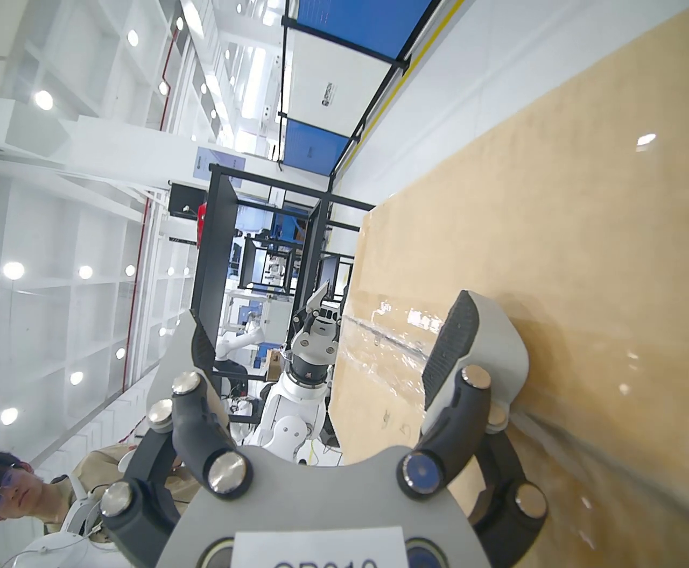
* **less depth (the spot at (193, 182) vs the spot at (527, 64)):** The spot at (527, 64)
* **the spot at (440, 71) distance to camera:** 1.61 m
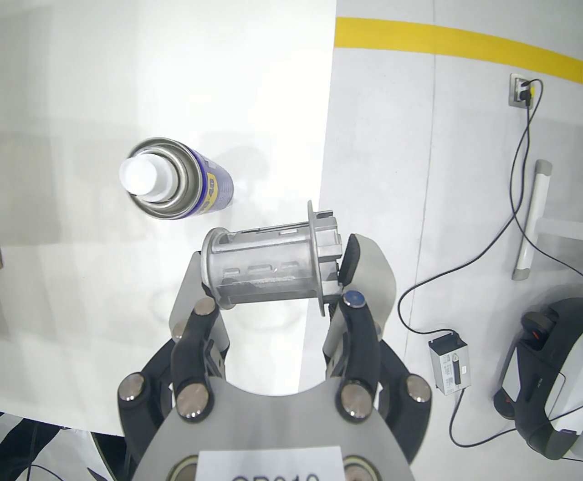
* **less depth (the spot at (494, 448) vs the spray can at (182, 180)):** The spray can at (182, 180)
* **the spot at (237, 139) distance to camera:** 0.20 m
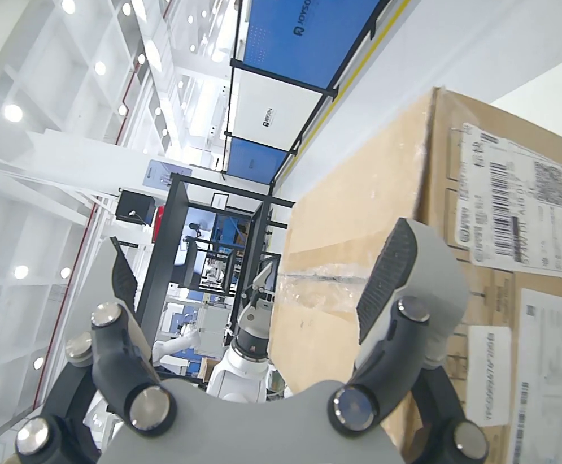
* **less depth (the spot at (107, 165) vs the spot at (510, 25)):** The spot at (510, 25)
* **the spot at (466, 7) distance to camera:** 1.16 m
